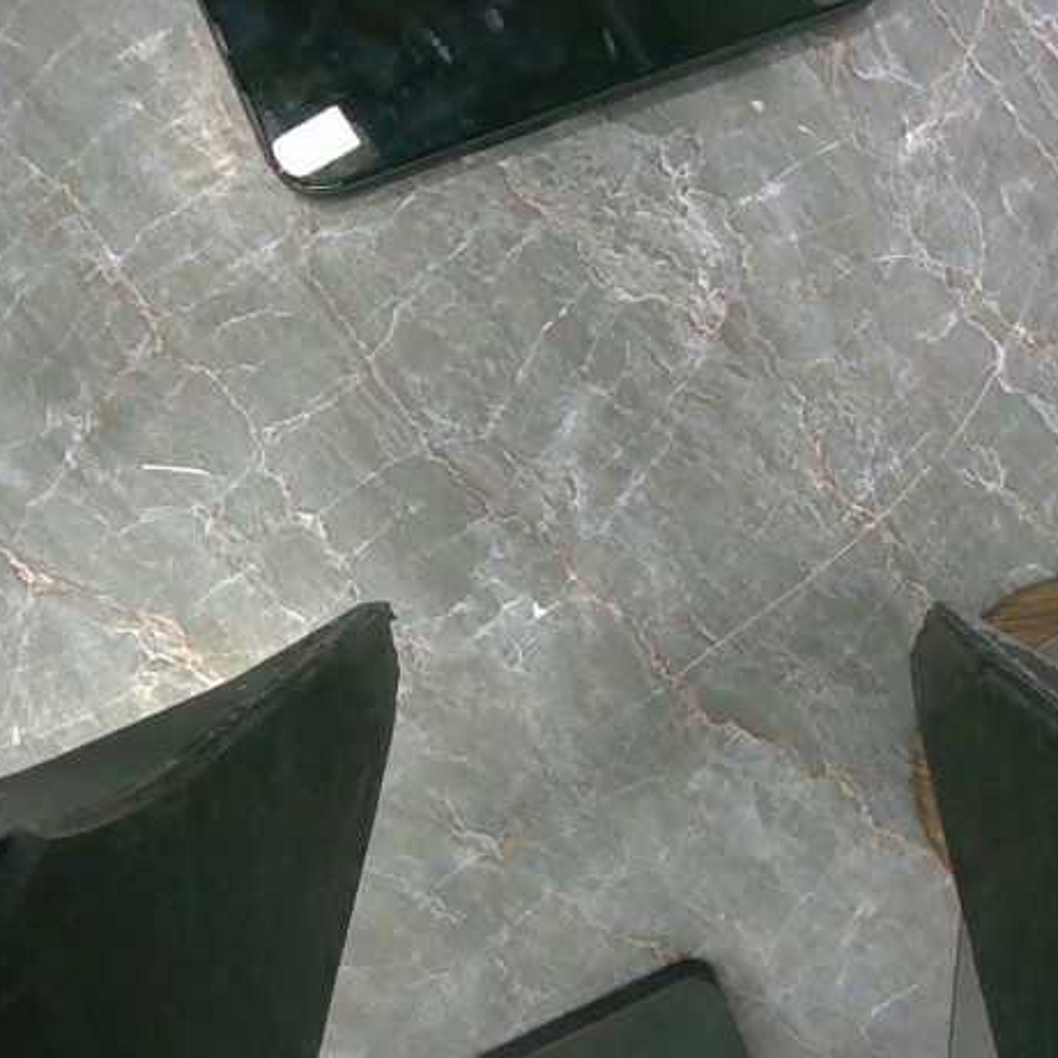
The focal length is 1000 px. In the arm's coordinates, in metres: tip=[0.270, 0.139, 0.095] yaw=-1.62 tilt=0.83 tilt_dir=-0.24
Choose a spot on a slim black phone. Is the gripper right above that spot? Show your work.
Slim black phone: pixel (408, 56)
Spot straight below the gripper: (580, 552)
Offset right in the picture ≈ -0.038 m
Offset up in the picture ≈ 0.107 m
Picture right, in the arm's axes = (cos(yaw), sin(yaw)) = (cos(-1.62), sin(-1.62)) = (-0.049, -0.999)
Picture up, in the arm's axes = (-sin(yaw), cos(yaw)) = (0.999, -0.049)
Move = offset right × picture right + offset up × picture up = -0.038 × (-0.049, -0.999) + 0.107 × (0.999, -0.049) = (0.109, 0.033) m
Target = tip + move = (0.270, 0.139) + (0.109, 0.033) = (0.379, 0.172) m
Length of the move = √(0.109² + 0.033²) = 0.114 m
Lined up (within 0.02 m)? 0.114 ≥ 0.02, so no
